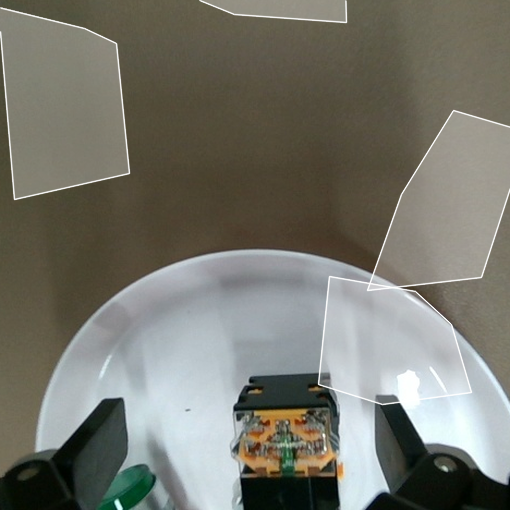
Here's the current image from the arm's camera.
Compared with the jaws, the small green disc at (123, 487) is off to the left.
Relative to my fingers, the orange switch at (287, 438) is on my right.
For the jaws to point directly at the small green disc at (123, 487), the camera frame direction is down.
